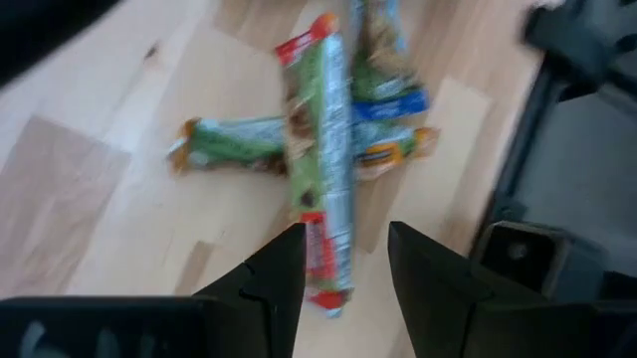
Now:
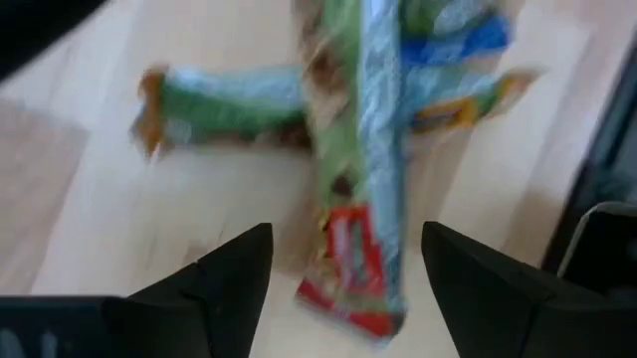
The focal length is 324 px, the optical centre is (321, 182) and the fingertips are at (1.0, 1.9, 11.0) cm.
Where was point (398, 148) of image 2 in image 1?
[350, 175]
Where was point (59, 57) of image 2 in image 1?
[114, 103]
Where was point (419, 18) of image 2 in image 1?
[366, 88]
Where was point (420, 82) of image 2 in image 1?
[367, 131]
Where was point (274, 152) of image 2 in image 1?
[261, 176]
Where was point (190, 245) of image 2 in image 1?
[196, 244]
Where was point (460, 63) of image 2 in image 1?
[395, 120]
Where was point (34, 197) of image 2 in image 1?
[83, 203]
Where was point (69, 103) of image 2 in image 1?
[118, 136]
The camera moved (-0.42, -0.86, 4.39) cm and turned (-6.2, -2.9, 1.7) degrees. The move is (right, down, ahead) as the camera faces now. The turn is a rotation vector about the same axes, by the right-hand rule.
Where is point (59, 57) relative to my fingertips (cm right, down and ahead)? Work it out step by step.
Same point in image 1: (114, 103)
Lens distortion: small
Corrected for the turn = (114, 103) rotated by (6.2, 2.9, -1.7) degrees = (128, 74)
Parallax in x = 128 - 59 = 69 px
Pixels from centre = 128 - 321 = -193 px
Depth = (focal length · move right - pixels from centre · move ahead) / parallax = (324 · (-0.42) - (-193) · 4.39) / 69 = (-136.08 - (-847.27)) / 69 = 711.19 / 69 = 10.3 cm
Right of the camera ≈ -8.5 cm
Down from the camera ≈ -4.0 cm
Offset = (right, down, depth) - fingertips = (-8.5, -4.0, 10.3) - (1.0, 1.9, 11.0) = (-9.5, -5.9, -0.7) cm
Would the fingertips close on that exact spot? no
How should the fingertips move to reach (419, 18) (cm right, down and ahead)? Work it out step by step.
Same point in image 1: (366, 88)
Lens distortion: small
Corrected for the turn = (366, 88) rotated by (6.2, 2.9, -1.7) degrees = (381, 46)
Parallax in x = 381 - 419 = -38 px
Pixels from centre = 381 - 321 = 60 px
Depth = (focal length · move right - pixels from centre · move ahead) / parallax = (324 · (-0.42) - 60 · 4.39) / (-38) = (-136.08 - 263.4) / (-38) = -399.48 / (-38) = 10.5 cm
Right of the camera = (x - centre x) · depth / focal length = (419 - 321) · 10.5 / 324 = 3.2 cm
Down from the camera = (y - centre y) · depth / focal length = (18 - 182) · 10.5 / 324 = -5.3 cm
Offset = (right, down, depth) - fingertips = (3.2, -5.3, 10.5) - (1.0, 1.9, 11.0) = (2.2, -7.2, -0.5) cm
Would the fingertips close on that exact spot? no
